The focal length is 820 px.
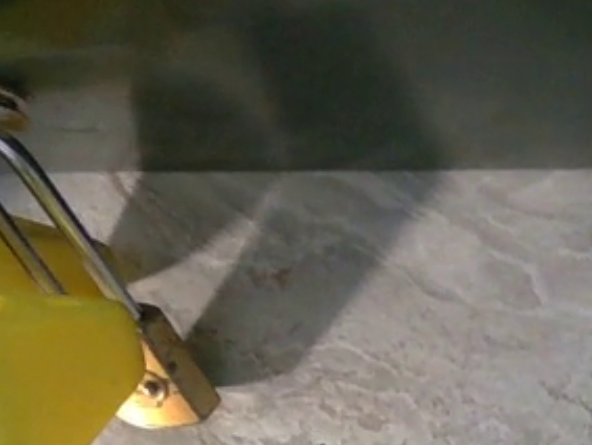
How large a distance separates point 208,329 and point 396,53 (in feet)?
0.331

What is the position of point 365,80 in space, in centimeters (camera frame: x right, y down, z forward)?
(0.9, -1.8, 10.6)

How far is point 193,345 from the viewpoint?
7.20 inches

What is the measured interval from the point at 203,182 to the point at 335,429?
68 mm

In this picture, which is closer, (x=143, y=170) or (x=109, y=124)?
(x=109, y=124)

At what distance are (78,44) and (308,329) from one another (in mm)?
76

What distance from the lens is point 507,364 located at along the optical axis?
0.134 meters

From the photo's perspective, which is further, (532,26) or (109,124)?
(109,124)

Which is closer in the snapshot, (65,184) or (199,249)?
(199,249)

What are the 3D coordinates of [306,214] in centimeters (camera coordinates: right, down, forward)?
(0.2, -0.1, 16.9)

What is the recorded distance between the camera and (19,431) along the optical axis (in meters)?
0.127

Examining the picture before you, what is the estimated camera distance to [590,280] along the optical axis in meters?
0.129

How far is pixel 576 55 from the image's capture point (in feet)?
0.294

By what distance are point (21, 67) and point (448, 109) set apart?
6.2 centimetres

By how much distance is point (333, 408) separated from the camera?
15.5 cm

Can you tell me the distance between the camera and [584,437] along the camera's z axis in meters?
0.123

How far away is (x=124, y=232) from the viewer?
8.11 inches
